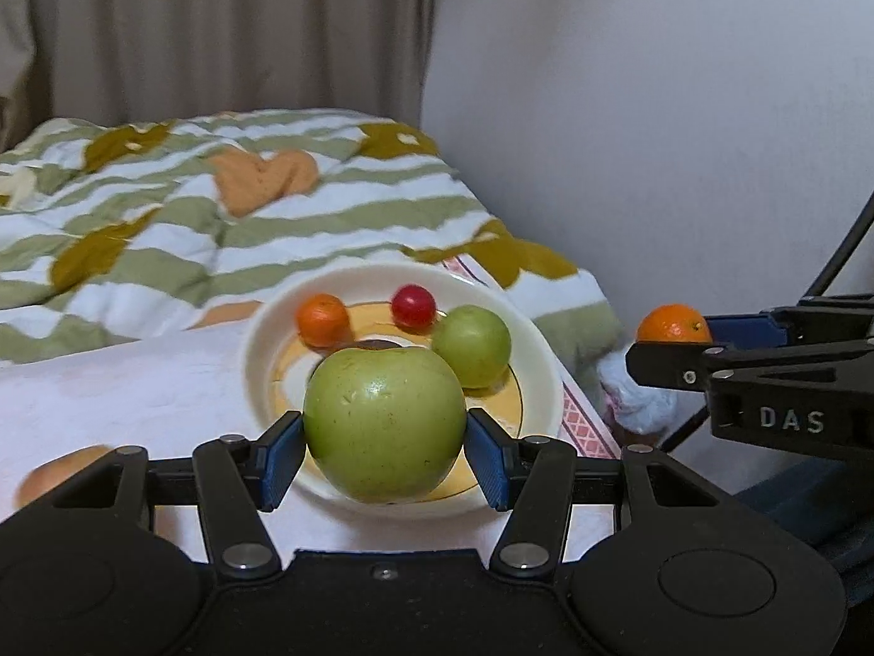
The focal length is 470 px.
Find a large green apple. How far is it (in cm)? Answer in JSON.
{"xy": [384, 416], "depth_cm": 12.6}
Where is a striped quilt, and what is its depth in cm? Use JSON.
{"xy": [90, 237], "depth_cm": 65.3}
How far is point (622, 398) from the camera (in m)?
0.686
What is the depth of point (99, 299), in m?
0.527
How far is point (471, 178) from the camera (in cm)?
116.4
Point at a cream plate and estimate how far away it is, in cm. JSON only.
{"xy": [276, 362], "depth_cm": 30.0}
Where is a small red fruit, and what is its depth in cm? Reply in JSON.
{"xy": [412, 305], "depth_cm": 33.3}
